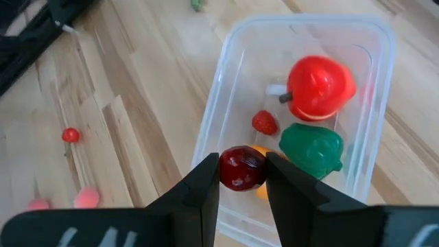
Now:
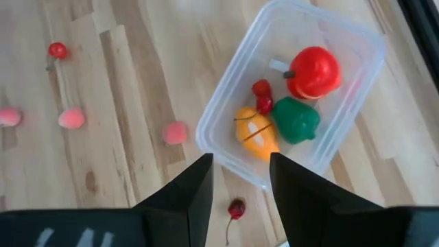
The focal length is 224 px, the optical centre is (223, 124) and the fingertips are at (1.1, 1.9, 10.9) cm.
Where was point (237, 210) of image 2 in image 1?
out of view
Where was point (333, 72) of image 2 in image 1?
[339, 79]
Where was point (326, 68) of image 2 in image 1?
[327, 77]
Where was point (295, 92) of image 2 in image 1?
[300, 115]
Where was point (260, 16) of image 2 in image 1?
[228, 41]
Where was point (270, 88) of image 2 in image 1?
[274, 118]
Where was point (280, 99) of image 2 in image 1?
[286, 129]
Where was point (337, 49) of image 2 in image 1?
[341, 53]
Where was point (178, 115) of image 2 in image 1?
[183, 172]
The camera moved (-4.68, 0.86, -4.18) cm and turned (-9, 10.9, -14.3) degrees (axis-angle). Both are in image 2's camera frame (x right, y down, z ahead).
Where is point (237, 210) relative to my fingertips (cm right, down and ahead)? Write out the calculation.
Same point in image 1: out of view, so can't triangulate
Depth by eye ≈ 27.5 cm
Right of the camera = (x - centre x) * depth / focal length = (237 - 223) * 27.5 / 224 = 1.7 cm
Down from the camera = (y - centre y) * depth / focal length = (210 - 124) * 27.5 / 224 = 10.6 cm
From the fingertips = (right, down, depth) - fingertips = (1.7, 10.6, 27.5) - (1.1, 1.9, 10.9) = (0.6, 8.7, 16.6) cm
If I closed now, would that point be between the fingertips? no
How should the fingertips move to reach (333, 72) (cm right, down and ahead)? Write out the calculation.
Same point in image 1: (339, 79)
Lens distortion: small
Corrected for the turn = (339, 79) rotated by (9, -10.9, 14.3) degrees = (304, 71)
Disparity in x = 304 - 333 = -29 px
Pixels from centre = 304 - 223 = 81 px
Depth = (focal length * move right - pixels from centre * move ahead) / disparity = (224 * (-4.68) - 81 * (-4.18)) / (-29) = (-1048.32 - (-338.58)) / (-29) = -709.74 / (-29) = 24.5 cm
Right of the camera = (x - centre x) * depth / focal length = (333 - 223) * 24.5 / 224 = 12.0 cm
Down from the camera = (y - centre y) * depth / focal length = (72 - 124) * 24.5 / 224 = -5.7 cm
From the fingertips = (right, down, depth) - fingertips = (12.0, -5.7, 24.5) - (1.1, 1.9, 10.9) = (10.9, -7.6, 13.6) cm
If I closed now, would that point be between the fingertips? no
